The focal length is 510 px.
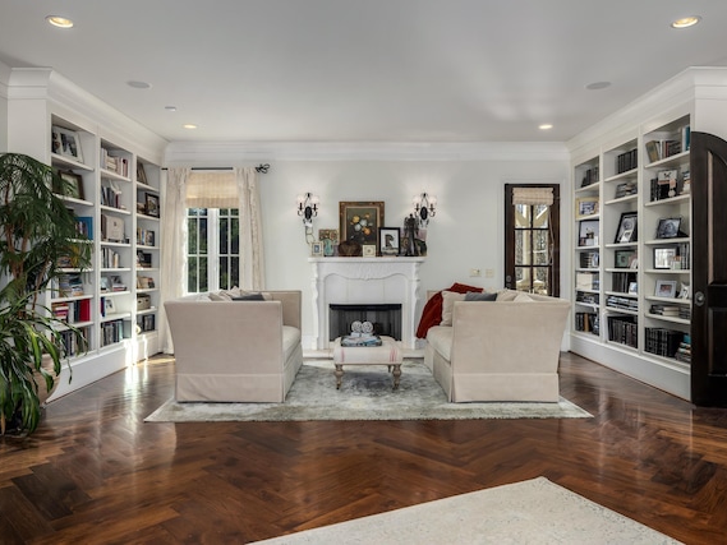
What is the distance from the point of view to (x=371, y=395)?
4575 millimetres

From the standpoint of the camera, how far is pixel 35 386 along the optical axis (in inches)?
145

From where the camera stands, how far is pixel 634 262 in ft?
18.3

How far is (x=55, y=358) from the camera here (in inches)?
142

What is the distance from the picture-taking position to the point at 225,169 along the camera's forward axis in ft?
23.0

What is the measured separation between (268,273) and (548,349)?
13.3 ft

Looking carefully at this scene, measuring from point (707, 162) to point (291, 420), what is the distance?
4.02 meters

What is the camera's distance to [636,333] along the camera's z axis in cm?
541

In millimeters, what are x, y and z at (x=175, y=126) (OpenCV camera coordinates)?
(-2282, -1769, 6116)

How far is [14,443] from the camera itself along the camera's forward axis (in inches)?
133

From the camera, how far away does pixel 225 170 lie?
6.98 metres

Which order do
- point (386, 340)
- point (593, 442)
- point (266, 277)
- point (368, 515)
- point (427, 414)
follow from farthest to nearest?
point (266, 277)
point (386, 340)
point (427, 414)
point (593, 442)
point (368, 515)

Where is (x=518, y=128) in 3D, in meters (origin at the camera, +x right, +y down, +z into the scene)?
(1.89, -1.77, 6.20)

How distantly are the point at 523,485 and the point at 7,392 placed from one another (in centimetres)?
333

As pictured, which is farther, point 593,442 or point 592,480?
point 593,442

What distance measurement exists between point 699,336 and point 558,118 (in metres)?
2.81

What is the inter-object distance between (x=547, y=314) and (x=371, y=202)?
343 cm

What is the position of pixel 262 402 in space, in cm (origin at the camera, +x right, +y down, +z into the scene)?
(-86, 111, 428)

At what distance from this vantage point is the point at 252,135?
6.52m

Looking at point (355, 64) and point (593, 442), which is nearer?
point (593, 442)

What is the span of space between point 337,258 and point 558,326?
3.32 metres

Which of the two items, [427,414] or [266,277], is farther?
[266,277]

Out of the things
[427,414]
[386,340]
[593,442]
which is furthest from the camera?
[386,340]
